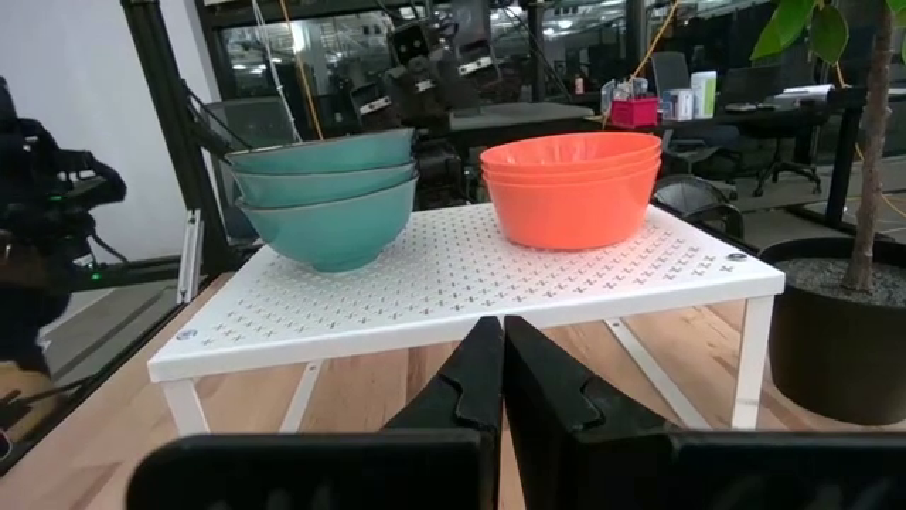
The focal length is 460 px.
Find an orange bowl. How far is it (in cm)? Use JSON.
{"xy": [561, 217], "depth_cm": 28.4}
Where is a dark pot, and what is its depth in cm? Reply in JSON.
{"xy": [838, 342], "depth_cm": 28.9}
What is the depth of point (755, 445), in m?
0.03
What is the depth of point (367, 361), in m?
0.47
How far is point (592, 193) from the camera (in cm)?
27.4
